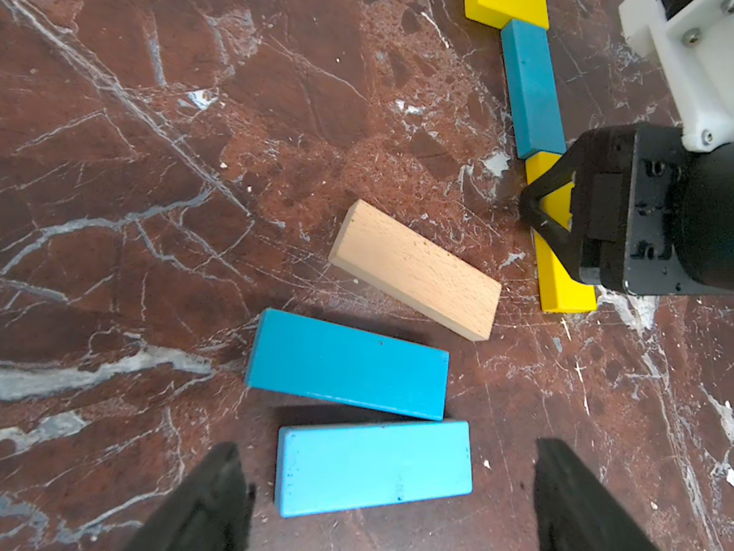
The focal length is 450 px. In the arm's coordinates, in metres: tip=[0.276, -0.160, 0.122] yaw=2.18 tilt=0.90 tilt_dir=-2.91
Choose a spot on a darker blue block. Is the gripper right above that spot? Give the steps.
Darker blue block: pixel (348, 365)
Where the gripper would land: (280, 425)
Error right in the picture ≈ 0.025 m
Error up in the picture ≈ 0.022 m
Picture right, in the arm's axes = (cos(yaw), sin(yaw)) = (cos(2.18), sin(2.18)) = (-0.572, 0.820)
Picture up, in the arm's axes = (-sin(yaw), cos(yaw)) = (-0.820, -0.572)
Move = error right · picture right + error up · picture up = 0.025 · (-0.572, 0.820) + 0.022 · (-0.820, -0.572) = (-0.032, 0.008) m
Goal = tip + move = (0.276, -0.160) + (-0.032, 0.008) = (0.244, -0.152) m
Length of the move = √((-0.032)² + 0.008²) = 0.033 m
Lined up (within 0.02 m)? 0.033 ≥ 0.02, so no
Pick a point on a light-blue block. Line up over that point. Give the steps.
Light-blue block: pixel (373, 468)
Where the gripper would land: (280, 425)
Error right in the picture ≈ 0.038 m
Error up in the picture ≈ -0.017 m
Picture right, in the arm's axes = (cos(yaw), sin(yaw)) = (cos(2.18), sin(2.18)) = (-0.572, 0.820)
Picture up, in the arm's axes = (-sin(yaw), cos(yaw)) = (-0.820, -0.572)
Move = error right · picture right + error up · picture up = 0.038 · (-0.572, 0.820) + (-0.017) · (-0.820, -0.572) = (-0.008, 0.041) m
Goal = tip + move = (0.276, -0.160) + (-0.008, 0.041) = (0.268, -0.119) m
Length of the move = √((-0.008)² + 0.041²) = 0.042 m
Already lined up (within 0.02 m)? 0.042 ≥ 0.02, so no
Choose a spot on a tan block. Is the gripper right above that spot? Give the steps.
Tan block: pixel (417, 268)
Where the gripper would land: (280, 425)
Error right in the picture ≈ 0.060 m
Error up in the picture ≈ 0.065 m
Picture right, in the arm's axes = (cos(yaw), sin(yaw)) = (cos(2.18), sin(2.18)) = (-0.572, 0.820)
Picture up, in the arm's axes = (-sin(yaw), cos(yaw)) = (-0.820, -0.572)
Move = error right · picture right + error up · picture up = 0.060 · (-0.572, 0.820) + 0.065 · (-0.820, -0.572) = (-0.088, 0.012) m
Goal = tip + move = (0.276, -0.160) + (-0.088, 0.012) = (0.188, -0.148) m
Length of the move = √((-0.088)² + 0.012²) = 0.089 m
Lined up (within 0.02 m)? 0.089 ≥ 0.02, so no
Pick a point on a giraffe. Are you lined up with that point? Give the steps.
Giraffe: pixel (530, 88)
Where the gripper would land: (280, 425)
Error right in the picture ≈ 0.144 m
Error up in the picture ≈ 0.182 m
Picture right, in the arm's axes = (cos(yaw), sin(yaw)) = (cos(2.18), sin(2.18)) = (-0.572, 0.820)
Picture up, in the arm's axes = (-sin(yaw), cos(yaw)) = (-0.820, -0.572)
Move = error right · picture right + error up · picture up = 0.144 · (-0.572, 0.820) + 0.182 · (-0.820, -0.572) = (-0.232, 0.014) m
Goal = tip + move = (0.276, -0.160) + (-0.232, 0.014) = (0.044, -0.146) m
Length of the move = √((-0.232)² + 0.014²) = 0.232 m
Lined up (within 0.02 m)? 0.232 ≥ 0.02, so no
